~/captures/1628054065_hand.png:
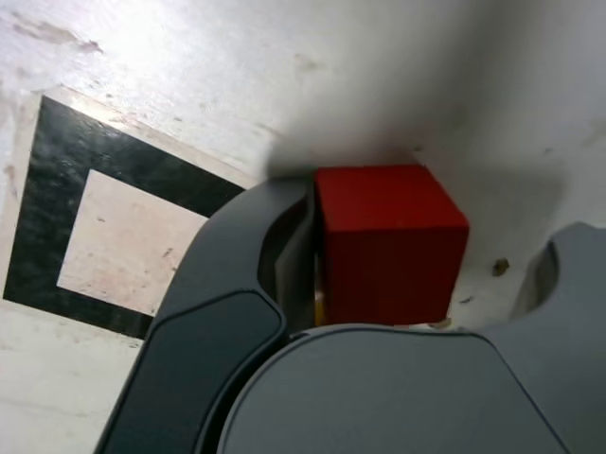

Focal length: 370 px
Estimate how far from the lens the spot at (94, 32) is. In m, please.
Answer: Roughly 0.106 meters.
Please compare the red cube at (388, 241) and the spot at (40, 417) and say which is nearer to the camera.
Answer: The red cube at (388, 241), by the look of it.
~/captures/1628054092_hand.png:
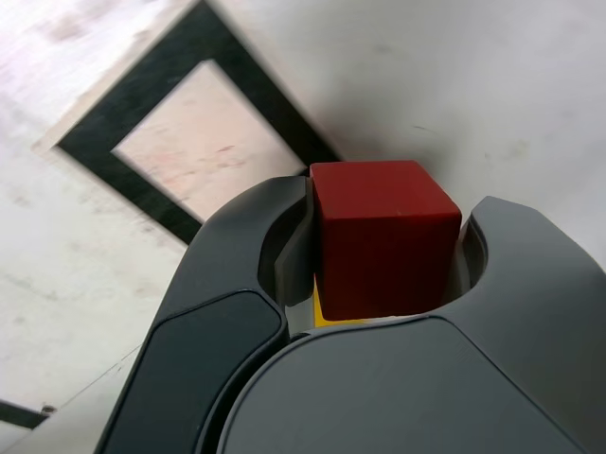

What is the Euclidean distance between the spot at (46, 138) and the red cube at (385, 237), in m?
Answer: About 0.166 meters, straight-line.
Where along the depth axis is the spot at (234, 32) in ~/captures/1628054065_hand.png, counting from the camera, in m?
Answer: I'd estimate 0.108 meters.
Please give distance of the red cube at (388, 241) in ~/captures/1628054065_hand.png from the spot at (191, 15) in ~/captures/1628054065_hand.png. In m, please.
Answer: Roughly 0.085 meters in a straight line.
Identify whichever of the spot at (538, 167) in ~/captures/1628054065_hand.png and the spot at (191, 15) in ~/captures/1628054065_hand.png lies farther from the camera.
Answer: The spot at (538, 167) in ~/captures/1628054065_hand.png, it's more distant.
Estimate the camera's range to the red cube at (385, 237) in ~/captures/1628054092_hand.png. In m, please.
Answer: It's roughly 0.100 meters from the lens.
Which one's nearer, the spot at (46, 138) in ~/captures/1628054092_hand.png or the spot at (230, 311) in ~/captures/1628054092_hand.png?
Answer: The closer one is the spot at (230, 311) in ~/captures/1628054092_hand.png.
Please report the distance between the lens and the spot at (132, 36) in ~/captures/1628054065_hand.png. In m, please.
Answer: That's 0.107 meters.
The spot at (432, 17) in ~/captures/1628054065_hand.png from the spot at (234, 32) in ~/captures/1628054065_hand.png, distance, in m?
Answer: Estimated: 0.059 meters.
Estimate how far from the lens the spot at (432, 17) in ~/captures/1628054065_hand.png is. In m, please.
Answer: It's 0.109 meters away.
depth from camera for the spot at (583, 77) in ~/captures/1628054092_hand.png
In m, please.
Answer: Depth: 0.220 meters.
